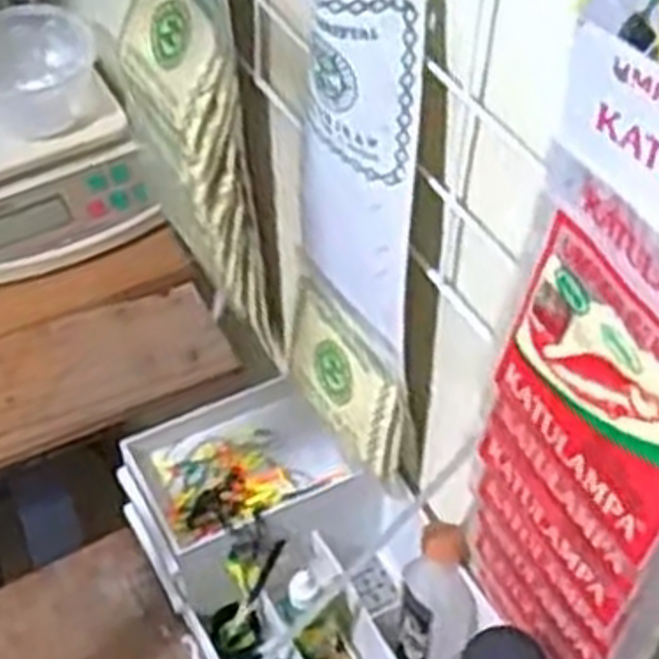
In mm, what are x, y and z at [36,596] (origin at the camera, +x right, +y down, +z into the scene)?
(-190, 173, 791)

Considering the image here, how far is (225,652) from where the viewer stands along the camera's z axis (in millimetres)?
760

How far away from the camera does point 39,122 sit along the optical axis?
0.883 meters

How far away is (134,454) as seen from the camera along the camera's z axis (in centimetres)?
75.7

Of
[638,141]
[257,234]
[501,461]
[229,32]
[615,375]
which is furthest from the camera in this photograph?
[257,234]

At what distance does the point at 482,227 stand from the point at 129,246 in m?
0.371

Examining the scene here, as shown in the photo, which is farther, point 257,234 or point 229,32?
point 257,234

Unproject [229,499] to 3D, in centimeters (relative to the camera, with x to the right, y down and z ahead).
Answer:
(-6.0, 10.3, 74.0)

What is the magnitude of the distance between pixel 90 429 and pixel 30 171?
0.207m

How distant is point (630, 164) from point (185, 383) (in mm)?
455

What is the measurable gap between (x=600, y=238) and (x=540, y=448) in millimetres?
109

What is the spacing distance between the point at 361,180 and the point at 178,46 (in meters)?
0.183

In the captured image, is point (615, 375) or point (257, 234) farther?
point (257, 234)

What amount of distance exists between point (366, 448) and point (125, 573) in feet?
0.696

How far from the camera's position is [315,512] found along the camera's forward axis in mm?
741

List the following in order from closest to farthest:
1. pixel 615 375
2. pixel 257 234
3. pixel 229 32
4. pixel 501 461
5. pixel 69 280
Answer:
pixel 615 375
pixel 501 461
pixel 229 32
pixel 257 234
pixel 69 280

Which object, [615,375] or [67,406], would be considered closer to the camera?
[615,375]

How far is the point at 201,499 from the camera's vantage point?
0.744 meters

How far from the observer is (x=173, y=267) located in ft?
2.818

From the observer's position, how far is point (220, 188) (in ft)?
2.334

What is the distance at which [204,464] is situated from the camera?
0.759 m

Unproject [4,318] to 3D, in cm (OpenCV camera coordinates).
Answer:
(-22.1, -0.7, 83.3)

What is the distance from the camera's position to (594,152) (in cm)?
41.1
